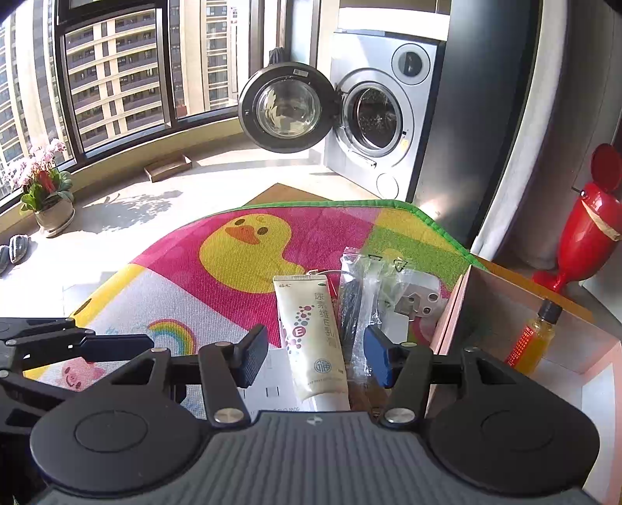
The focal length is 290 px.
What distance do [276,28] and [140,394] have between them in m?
2.100

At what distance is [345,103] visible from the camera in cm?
131.5

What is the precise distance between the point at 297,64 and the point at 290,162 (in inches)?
26.25

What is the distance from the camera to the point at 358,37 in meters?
1.037

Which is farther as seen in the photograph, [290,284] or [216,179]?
[216,179]

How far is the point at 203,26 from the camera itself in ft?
4.551

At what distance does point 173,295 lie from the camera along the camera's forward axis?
0.850ft

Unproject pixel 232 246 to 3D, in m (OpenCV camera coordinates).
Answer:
(-0.093, -0.018, 0.315)

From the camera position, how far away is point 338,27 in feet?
3.651

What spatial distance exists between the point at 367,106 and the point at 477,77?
63.4 cm

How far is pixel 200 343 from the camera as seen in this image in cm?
22.7

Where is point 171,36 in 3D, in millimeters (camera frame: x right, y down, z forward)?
(-920, -1439, 1242)

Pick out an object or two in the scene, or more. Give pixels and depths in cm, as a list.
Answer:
- white flat box (271, 382): 18.5 cm
- cream lotion tube (311, 342): 18.6 cm
- pink cardboard box (505, 310): 21.7 cm

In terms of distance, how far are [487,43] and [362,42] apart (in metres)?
0.598

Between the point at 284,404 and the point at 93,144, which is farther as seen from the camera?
the point at 93,144

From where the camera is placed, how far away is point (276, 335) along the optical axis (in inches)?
9.52

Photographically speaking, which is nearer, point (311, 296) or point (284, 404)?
point (284, 404)

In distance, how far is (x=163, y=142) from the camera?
5.262ft
